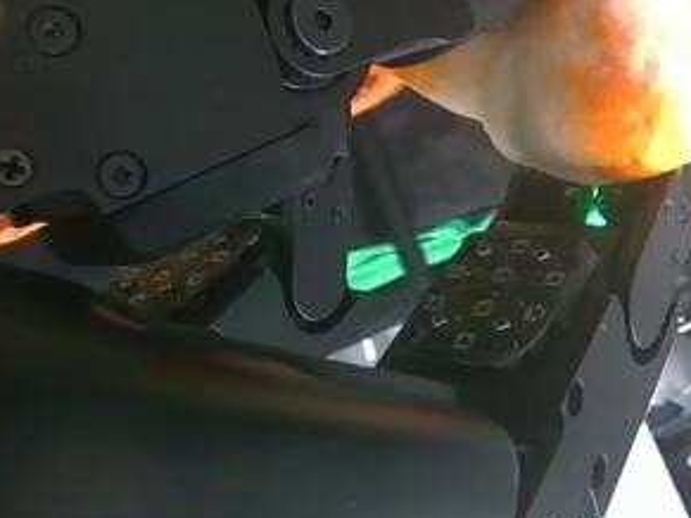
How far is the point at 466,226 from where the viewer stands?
2.949 ft

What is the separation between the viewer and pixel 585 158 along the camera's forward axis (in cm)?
12.0

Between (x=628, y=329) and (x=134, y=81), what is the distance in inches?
2.65

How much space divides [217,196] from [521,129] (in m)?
0.06

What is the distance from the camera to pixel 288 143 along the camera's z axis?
86 millimetres

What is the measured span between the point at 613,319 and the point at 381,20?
48mm

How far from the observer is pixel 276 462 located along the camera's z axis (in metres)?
0.07

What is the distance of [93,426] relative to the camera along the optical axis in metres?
0.06

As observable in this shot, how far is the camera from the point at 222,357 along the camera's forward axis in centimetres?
7.0

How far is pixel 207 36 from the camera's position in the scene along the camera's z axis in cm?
8.0

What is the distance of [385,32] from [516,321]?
0.04 metres

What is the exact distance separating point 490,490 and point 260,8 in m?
0.05

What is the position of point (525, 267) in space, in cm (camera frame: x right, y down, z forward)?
(2.3, 0.1, 11.5)

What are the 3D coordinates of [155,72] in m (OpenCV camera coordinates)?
(-0.015, -0.015, 0.079)

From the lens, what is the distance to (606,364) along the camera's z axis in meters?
0.11

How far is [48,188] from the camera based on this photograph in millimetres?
77

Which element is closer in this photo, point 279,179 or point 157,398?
point 157,398

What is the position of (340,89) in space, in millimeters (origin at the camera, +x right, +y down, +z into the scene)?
(0, -16, 88)
